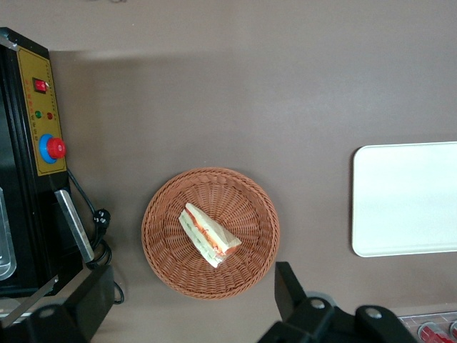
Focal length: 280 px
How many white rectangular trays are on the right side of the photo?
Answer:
Just one
10 cm: is the basket at (161, 246) wider than that? Answer in JSON.
Answer:
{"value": true}
What's the depth to the basket at (161, 246) (centimeters)? Round it. Answer in JSON.
Answer:
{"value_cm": 62}
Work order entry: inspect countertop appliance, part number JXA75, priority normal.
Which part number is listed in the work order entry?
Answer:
The part number listed is JXA75.
how far between the sandwich at (208, 234) and the tray at (403, 201)
Measure in centimeters. Round it. Answer in JSON.
Answer:
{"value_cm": 46}
Seen from the camera, which is farther off, the tray at (403, 201) or the sandwich at (208, 234)? Answer in JSON.
Answer:
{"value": "tray"}
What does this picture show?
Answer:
A grey surface seen from above holds a round woven item with food on it, a white rectangular tray and a black machine with a yellow panel, with black gripper parts at the bottom edge.
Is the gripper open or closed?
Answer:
Open
